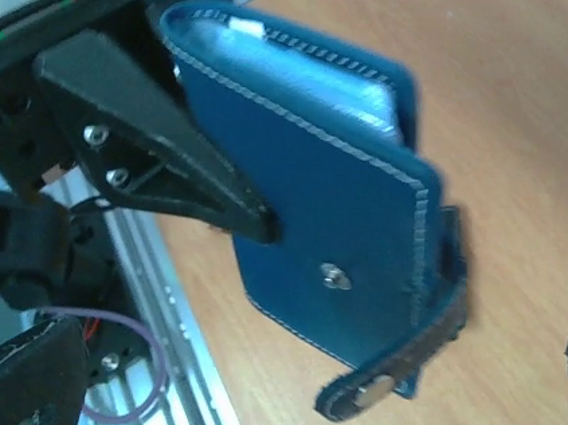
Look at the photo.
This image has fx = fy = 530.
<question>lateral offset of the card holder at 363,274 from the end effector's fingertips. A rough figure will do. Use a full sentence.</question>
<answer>For the fingers to line up with the card holder, the hand should shift 0.01 meters right.</answer>
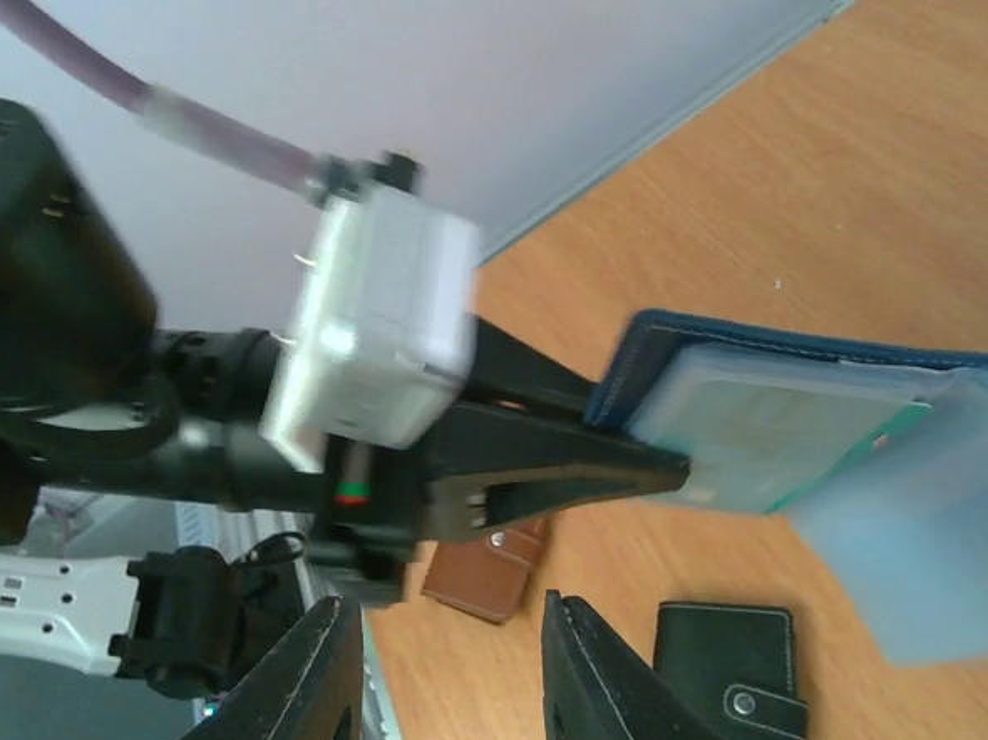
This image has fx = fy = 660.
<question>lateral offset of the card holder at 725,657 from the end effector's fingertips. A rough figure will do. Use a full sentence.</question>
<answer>For the fingers to line up with the card holder at 725,657, the hand should shift 0.15 meters right.</answer>
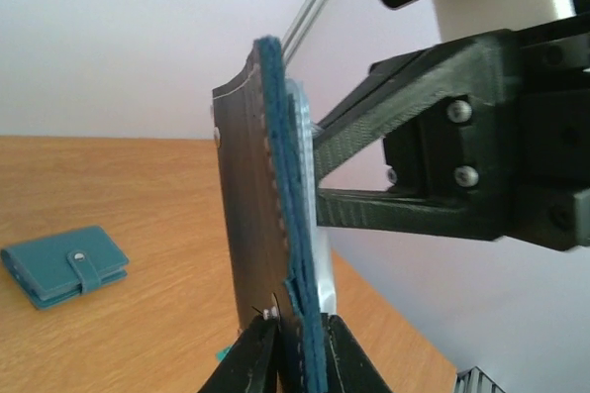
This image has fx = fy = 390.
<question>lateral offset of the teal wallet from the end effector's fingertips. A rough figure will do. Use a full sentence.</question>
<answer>For the fingers to line up with the teal wallet, the hand should shift 0.25 meters left.</answer>
